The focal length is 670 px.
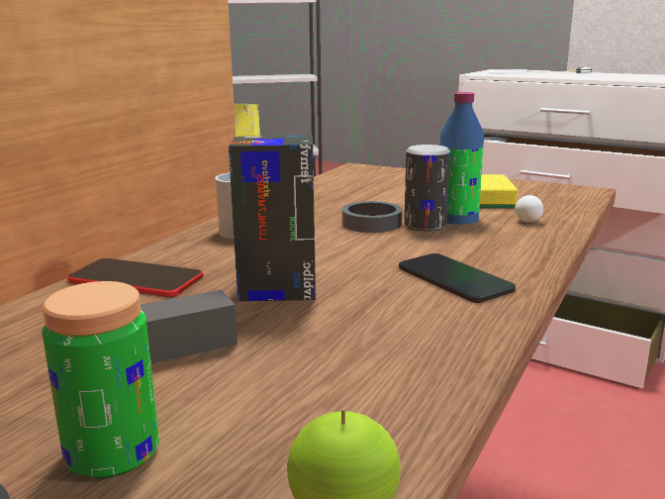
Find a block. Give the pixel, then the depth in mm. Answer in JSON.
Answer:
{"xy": [190, 325], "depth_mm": 645}

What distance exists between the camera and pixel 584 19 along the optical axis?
2.577 metres

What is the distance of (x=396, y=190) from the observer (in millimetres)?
1267

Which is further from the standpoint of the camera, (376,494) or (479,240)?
(479,240)

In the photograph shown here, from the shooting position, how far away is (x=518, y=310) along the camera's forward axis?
2.454 feet

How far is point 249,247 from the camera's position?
756 millimetres

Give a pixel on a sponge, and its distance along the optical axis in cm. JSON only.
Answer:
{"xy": [497, 192], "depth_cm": 113.3}

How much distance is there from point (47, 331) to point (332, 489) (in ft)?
0.720

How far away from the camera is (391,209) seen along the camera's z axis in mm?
1080

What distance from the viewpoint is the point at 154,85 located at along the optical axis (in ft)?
4.538

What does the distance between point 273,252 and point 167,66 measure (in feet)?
2.647

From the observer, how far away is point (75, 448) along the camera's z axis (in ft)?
1.532

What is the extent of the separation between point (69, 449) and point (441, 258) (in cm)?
54.4

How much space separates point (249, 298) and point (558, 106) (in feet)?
4.868

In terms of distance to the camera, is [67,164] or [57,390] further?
[67,164]

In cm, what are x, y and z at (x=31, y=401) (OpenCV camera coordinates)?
(-26.1, 13.1, 57.7)

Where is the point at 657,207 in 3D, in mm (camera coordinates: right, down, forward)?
(848, -110, 1763)

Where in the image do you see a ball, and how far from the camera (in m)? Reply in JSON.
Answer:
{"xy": [528, 209], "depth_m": 1.038}

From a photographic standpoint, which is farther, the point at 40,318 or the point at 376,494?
the point at 40,318

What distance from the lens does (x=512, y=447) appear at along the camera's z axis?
1626mm
